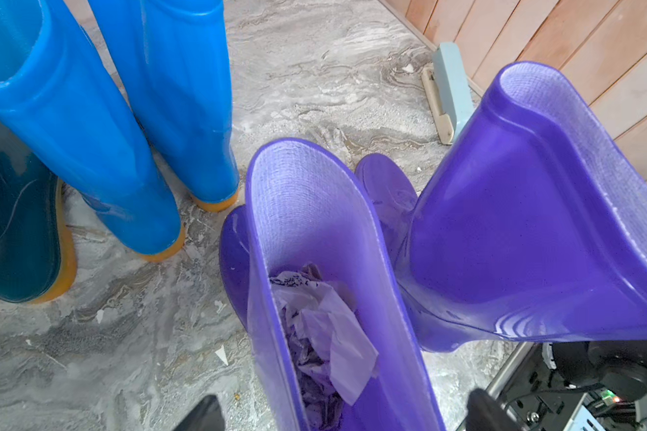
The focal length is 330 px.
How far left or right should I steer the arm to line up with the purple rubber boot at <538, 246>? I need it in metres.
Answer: Should be 0.120 m to the right.
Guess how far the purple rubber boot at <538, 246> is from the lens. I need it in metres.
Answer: That's 0.206 m.
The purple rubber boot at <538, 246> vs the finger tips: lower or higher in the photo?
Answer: The purple rubber boot at <538, 246> is higher in the photo.
